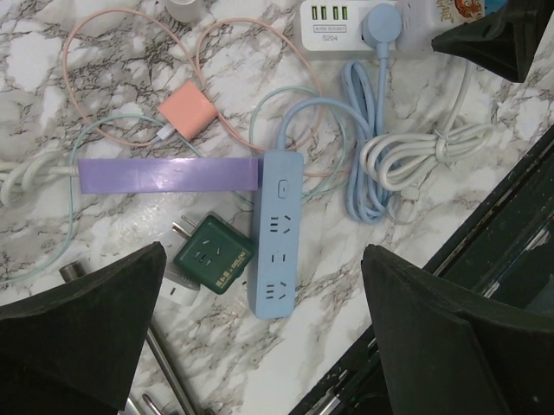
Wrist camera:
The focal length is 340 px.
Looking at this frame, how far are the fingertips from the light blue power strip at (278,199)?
Something like 191 mm.

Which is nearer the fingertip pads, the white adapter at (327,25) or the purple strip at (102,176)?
Closer one's the purple strip.

